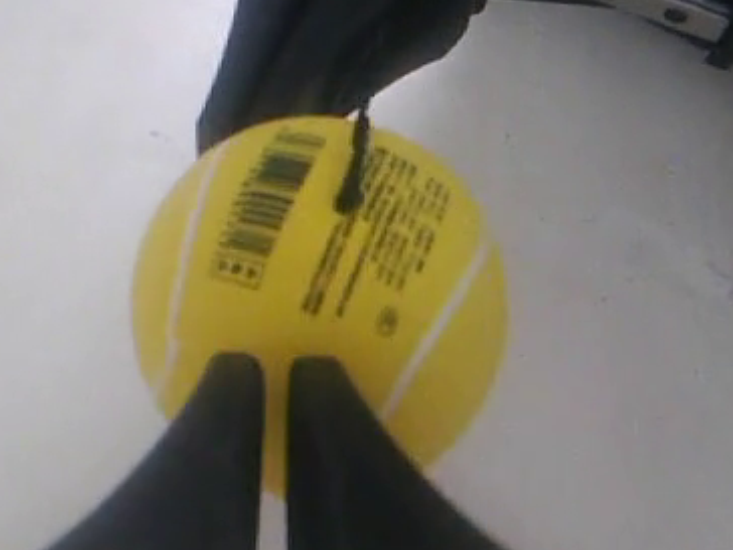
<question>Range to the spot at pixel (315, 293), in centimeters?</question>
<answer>approximately 13.1 cm</answer>
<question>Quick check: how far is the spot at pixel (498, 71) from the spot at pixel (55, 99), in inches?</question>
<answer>approximately 8.5 in</answer>
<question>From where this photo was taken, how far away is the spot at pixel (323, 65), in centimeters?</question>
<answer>approximately 16.5 cm</answer>
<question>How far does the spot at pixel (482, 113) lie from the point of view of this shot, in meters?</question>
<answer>approximately 0.460 m</answer>
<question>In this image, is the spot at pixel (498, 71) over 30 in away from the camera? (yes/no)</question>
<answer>no</answer>
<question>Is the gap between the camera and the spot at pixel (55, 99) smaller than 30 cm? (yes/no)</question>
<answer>no</answer>
